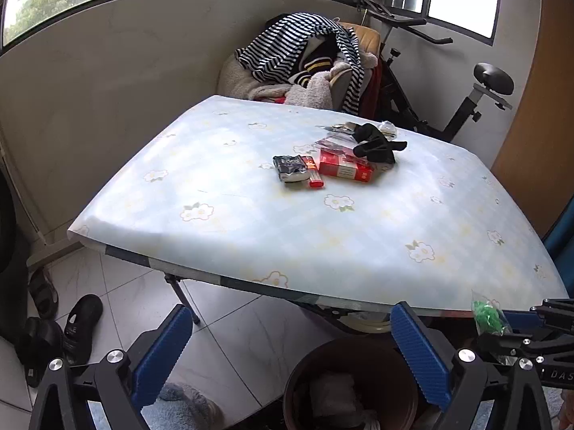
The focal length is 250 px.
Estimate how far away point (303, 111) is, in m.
0.617
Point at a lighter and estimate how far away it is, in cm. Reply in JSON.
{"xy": [313, 172], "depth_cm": 38.0}
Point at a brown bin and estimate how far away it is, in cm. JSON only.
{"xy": [349, 398], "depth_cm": 46.6}
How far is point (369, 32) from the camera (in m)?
0.818
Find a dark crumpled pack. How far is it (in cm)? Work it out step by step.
Position in the image: (290, 167)
Edge pixels: (275, 170), (307, 166)
Apparent size = √((307 - 275)² + (170 - 166)²) = 32 px
Real size ≈ 4.8 cm
Distance = focal length × real size / apparent size = 250 × 4.8 / 32 = 37.5 cm
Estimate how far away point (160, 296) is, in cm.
73.3
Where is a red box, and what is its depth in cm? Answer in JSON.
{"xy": [345, 167], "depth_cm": 38.1}
